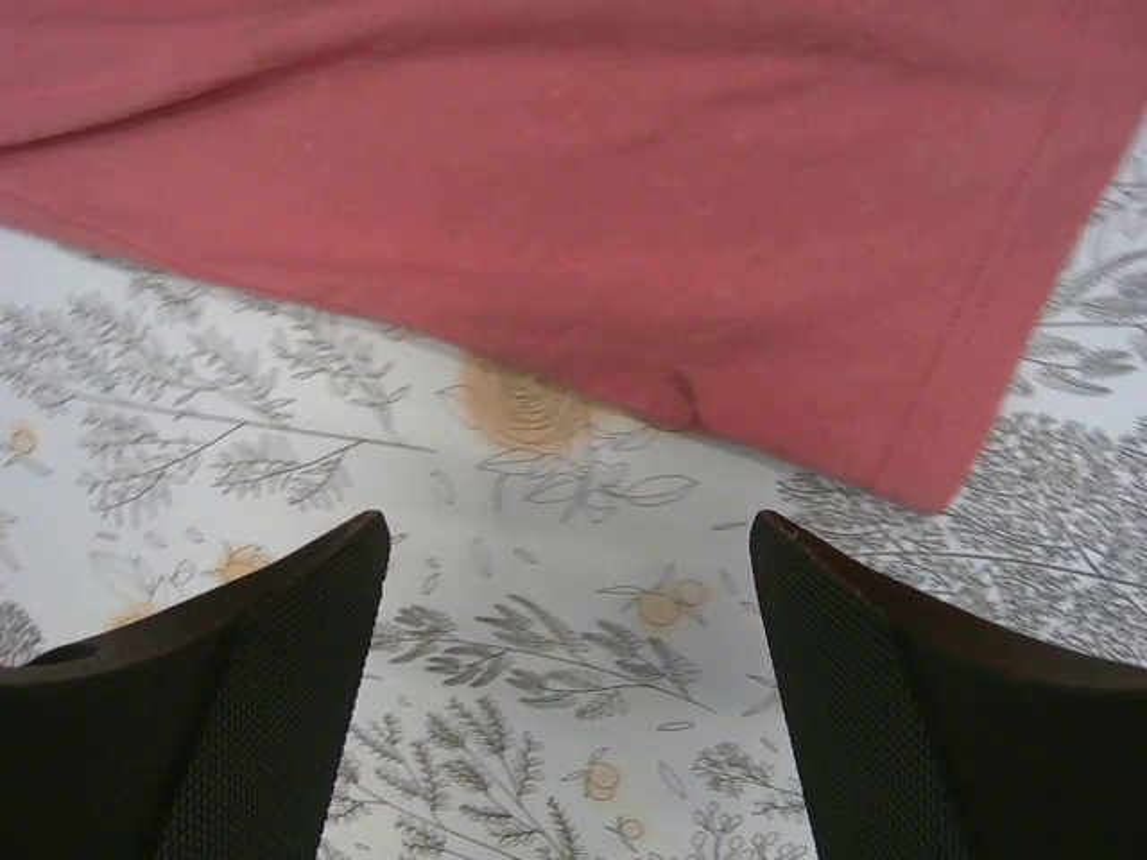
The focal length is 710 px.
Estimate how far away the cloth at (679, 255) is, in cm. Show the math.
Real size: about 26.7 cm
Opposite edges: (124, 255), (1065, 255)
Size in the image = 1065 - 124 = 941 px
Depth = focal length * real size / size in the image = 710 * 26.7 / 941 = 20.1 cm
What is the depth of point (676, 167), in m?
0.186
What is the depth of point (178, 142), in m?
0.207
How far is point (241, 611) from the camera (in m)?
0.091
